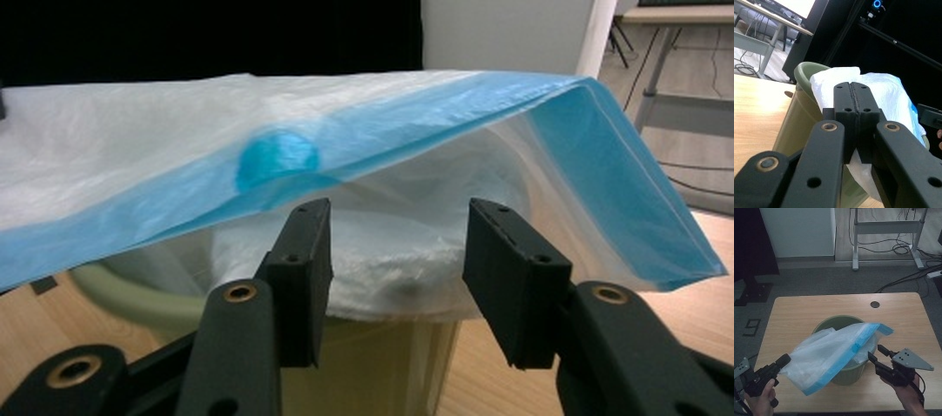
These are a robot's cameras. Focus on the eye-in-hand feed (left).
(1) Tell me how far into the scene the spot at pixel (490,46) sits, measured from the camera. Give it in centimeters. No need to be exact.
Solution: 172 cm
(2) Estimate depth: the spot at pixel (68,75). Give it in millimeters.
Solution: 1039 mm
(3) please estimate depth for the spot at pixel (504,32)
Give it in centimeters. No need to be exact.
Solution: 166 cm
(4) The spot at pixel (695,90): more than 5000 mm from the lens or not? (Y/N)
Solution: N
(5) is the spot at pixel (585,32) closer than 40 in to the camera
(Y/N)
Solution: N
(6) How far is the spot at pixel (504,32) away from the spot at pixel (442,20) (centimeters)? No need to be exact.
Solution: 30 cm
